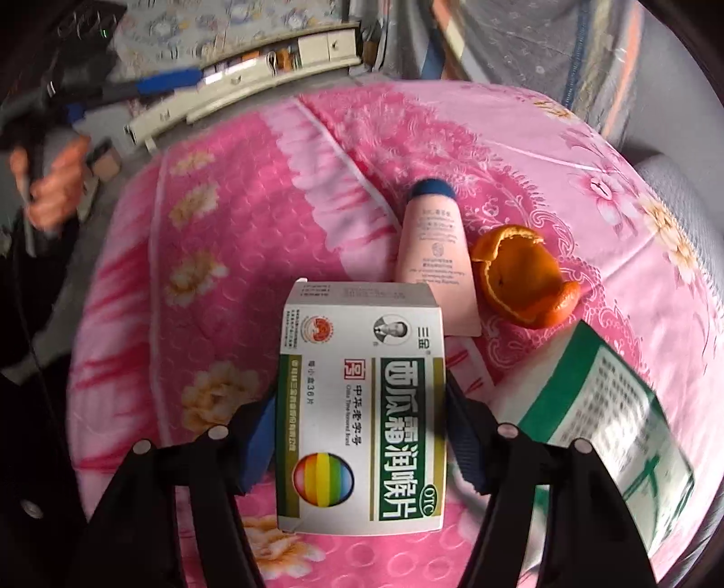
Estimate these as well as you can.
Q1. The surface at (322,465) vs the surface at (306,222), which is nearer the lens?
A1. The surface at (322,465)

Q2. What is the distance between the surface at (433,325) and the surface at (322,465), measured point to point?
A2. Roughly 6.9cm

Q3. Quick one: depth of the surface at (351,266)?
A3. Roughly 16.4cm

